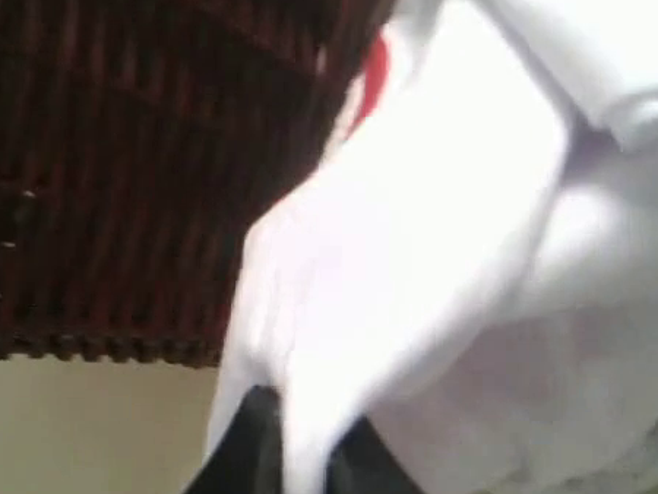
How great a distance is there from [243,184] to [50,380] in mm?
259

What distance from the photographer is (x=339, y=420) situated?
10.1cm

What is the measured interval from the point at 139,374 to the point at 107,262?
0.179 metres

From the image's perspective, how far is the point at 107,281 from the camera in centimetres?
26.7

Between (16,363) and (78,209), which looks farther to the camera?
(16,363)

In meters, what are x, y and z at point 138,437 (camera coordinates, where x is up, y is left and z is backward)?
(-0.112, 0.112, -0.418)

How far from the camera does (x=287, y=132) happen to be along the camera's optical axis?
30.8 cm

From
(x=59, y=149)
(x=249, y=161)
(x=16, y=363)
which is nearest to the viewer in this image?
(x=59, y=149)

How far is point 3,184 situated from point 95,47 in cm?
5.1

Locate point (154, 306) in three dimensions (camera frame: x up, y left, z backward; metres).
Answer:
(-0.024, 0.072, -0.293)

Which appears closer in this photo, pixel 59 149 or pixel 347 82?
pixel 59 149

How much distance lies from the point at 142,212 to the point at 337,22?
0.117 meters

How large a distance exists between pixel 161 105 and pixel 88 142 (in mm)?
30

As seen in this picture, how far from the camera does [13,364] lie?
0.508m

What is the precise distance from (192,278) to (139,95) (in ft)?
0.296

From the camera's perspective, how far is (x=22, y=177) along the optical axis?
0.223 m

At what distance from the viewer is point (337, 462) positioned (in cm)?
9.0

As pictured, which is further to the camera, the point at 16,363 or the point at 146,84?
the point at 16,363

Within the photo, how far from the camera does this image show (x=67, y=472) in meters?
0.454

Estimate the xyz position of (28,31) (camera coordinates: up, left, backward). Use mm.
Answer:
(62, 86, -204)

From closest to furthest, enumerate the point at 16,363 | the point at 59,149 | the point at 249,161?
the point at 59,149, the point at 249,161, the point at 16,363

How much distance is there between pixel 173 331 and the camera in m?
0.309

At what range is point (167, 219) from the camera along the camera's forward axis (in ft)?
0.911
